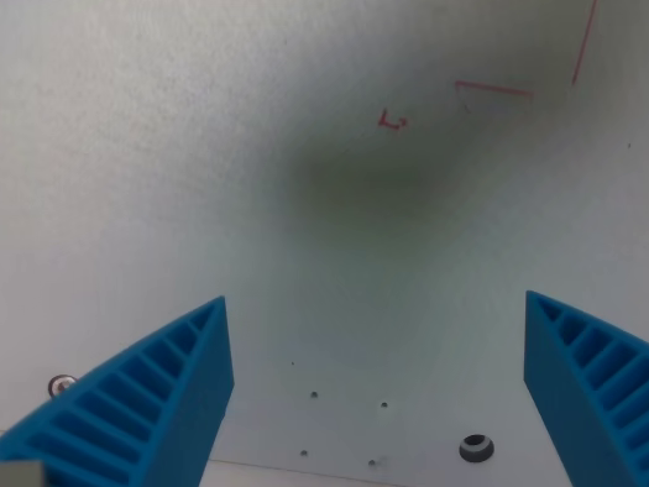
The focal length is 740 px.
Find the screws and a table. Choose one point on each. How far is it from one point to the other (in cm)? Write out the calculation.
Screws: pixel (476, 449), depth ~ 37.3 cm
Table: pixel (156, 141), depth ~ 30.4 cm
Offset in the image plane ~ 19.9 cm
Depth offset = 37.3 - 30.4 = 6.9 cm
Straight-line distance = sqrt(offset in the image plane**2 + depth offset**2) = sqrt(19.9**2 + 6.9**2) = 21.1 cm
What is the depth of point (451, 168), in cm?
31.1
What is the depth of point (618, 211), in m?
0.320
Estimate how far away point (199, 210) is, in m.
0.318
